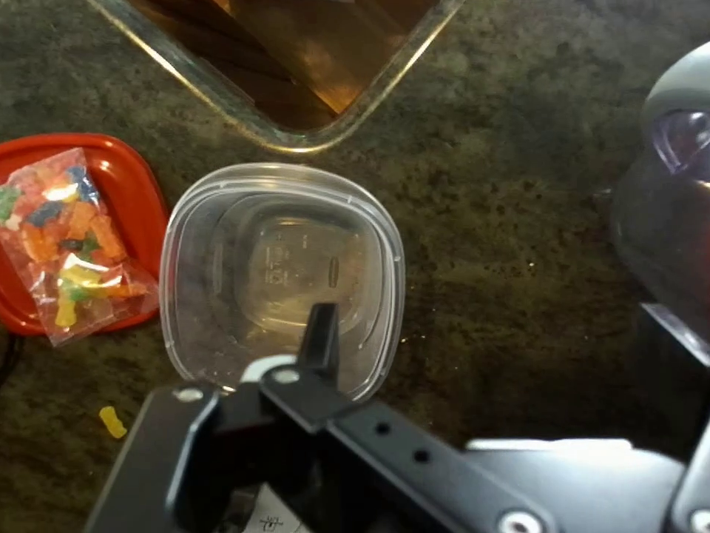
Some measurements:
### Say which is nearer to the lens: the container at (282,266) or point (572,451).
I'd say point (572,451).

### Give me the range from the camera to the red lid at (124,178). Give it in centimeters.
Depth: 42.0 centimeters.

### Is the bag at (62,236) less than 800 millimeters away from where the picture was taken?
Yes.

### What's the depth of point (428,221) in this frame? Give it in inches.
Approximately 16.4 inches.

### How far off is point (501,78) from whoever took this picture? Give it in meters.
Around 0.384 meters.

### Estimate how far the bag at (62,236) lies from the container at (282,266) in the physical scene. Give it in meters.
It comes to 0.162 meters.

